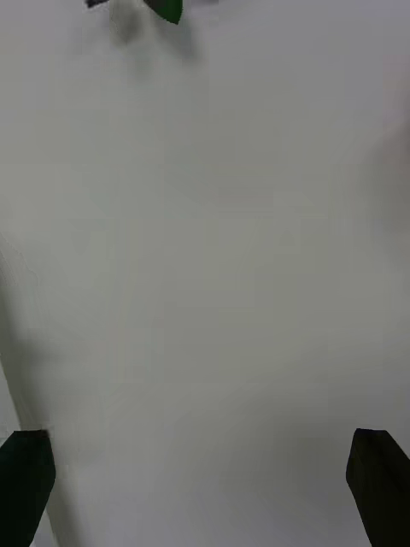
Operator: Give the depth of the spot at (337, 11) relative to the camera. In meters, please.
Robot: 0.28 m
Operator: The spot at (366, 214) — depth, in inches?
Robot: 11 in
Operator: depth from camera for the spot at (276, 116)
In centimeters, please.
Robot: 28 cm
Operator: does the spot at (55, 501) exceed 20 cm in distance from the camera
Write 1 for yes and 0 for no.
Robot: 1
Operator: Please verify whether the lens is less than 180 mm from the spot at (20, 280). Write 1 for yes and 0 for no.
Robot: 0
